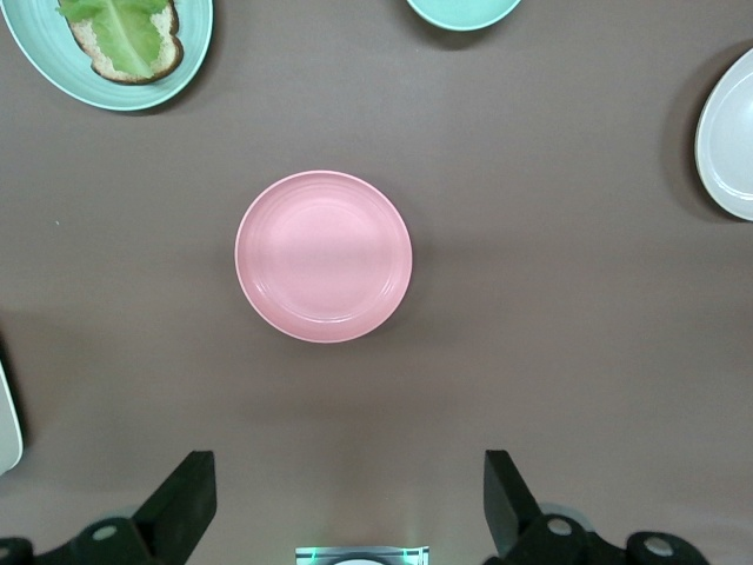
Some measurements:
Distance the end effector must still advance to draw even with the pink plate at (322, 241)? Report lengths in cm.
Approx. 37.5 centimetres.
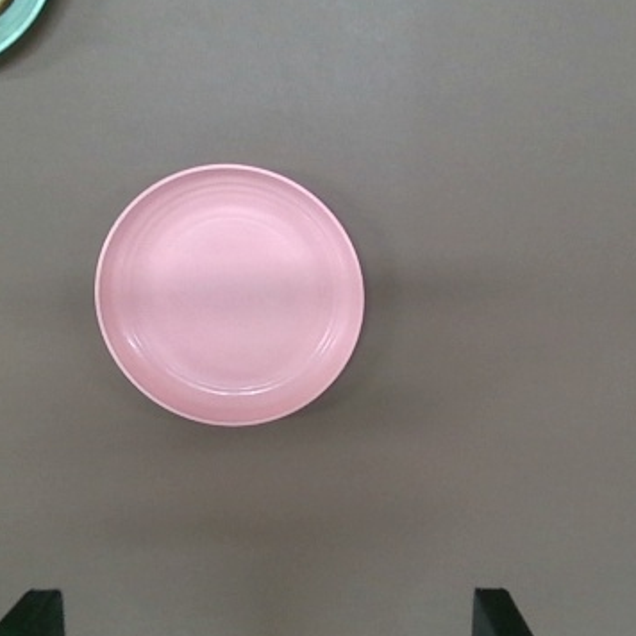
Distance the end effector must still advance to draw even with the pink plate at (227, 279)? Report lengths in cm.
Approx. 37.7 centimetres.
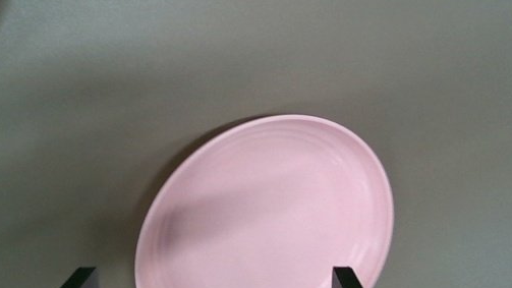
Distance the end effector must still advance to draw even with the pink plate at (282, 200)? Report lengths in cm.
Approx. 13.6 centimetres.
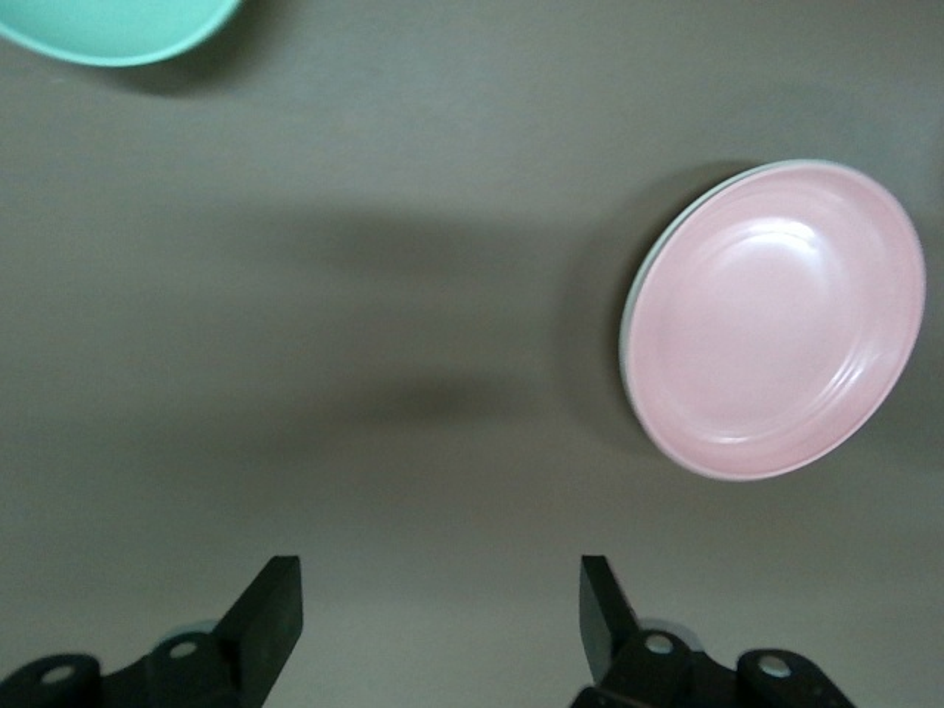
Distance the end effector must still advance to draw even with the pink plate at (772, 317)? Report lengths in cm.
Approx. 21.1 centimetres.
